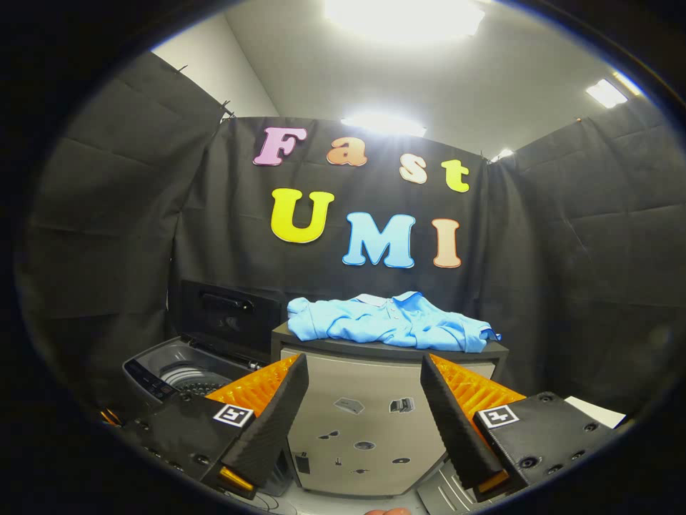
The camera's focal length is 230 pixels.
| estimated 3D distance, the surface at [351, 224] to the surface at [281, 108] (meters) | 2.447 |
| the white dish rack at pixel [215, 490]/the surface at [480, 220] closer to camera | White dish rack not found. |
